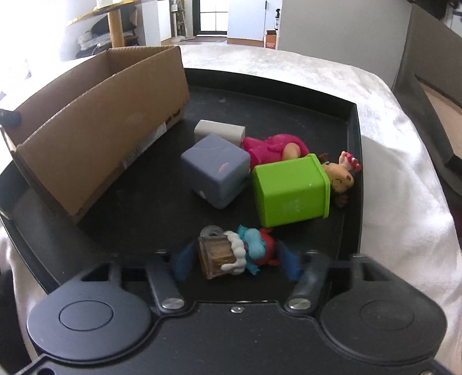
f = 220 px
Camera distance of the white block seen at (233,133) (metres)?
~0.187 m
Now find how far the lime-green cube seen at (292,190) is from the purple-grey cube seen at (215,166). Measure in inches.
~2.2 in
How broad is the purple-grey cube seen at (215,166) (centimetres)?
~5.2 cm
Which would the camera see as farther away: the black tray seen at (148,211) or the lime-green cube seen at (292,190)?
the black tray
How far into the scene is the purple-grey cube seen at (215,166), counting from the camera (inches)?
~6.0 in
